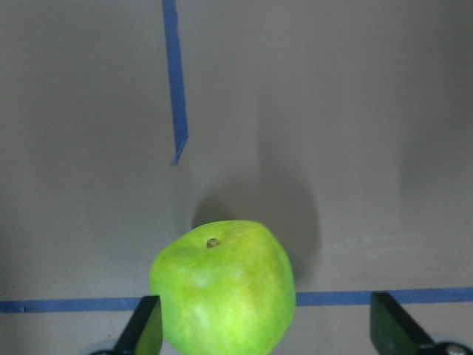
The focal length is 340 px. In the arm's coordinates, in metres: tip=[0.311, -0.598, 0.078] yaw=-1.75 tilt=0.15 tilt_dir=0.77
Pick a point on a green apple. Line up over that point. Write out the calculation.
Green apple: pixel (222, 280)
Where the gripper would land: (265, 287)
Error right in the image ≈ -0.021 m
Error up in the image ≈ 0.004 m
Image right, in the arm's axes = (cos(yaw), sin(yaw)) = (cos(-1.75), sin(-1.75)) = (-0.178, -0.984)
Image up, in the arm's axes = (-sin(yaw), cos(yaw)) = (0.984, -0.178)
Move = error right × image right + error up × image up = -0.021 × (-0.178, -0.984) + 0.004 × (0.984, -0.178) = (0.008, 0.020) m
Target = tip + move = (0.311, -0.598) + (0.008, 0.020) = (0.319, -0.578) m
Length of the move = √(0.008² + 0.020²) = 0.022 m
Lined up to begin with (within 0.02 m)? 0.022 ≥ 0.02, so no
